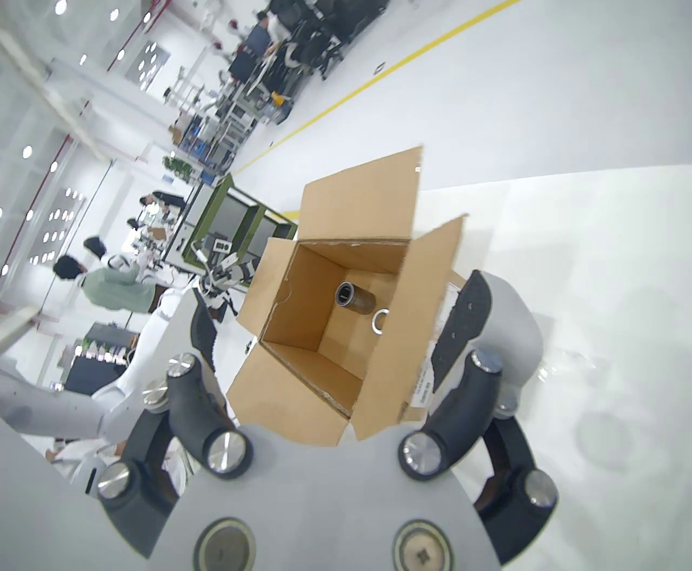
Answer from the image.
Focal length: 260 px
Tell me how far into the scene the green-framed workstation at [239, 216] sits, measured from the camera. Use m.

roughly 2.070 metres

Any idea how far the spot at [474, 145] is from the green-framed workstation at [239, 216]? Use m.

roughly 1.706 metres

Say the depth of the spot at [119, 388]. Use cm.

roughly 58.8 centimetres

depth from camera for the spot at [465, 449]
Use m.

roughly 0.060 metres

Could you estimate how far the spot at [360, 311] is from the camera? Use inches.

roughly 20.8 inches

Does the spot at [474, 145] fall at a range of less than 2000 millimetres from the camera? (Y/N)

Y

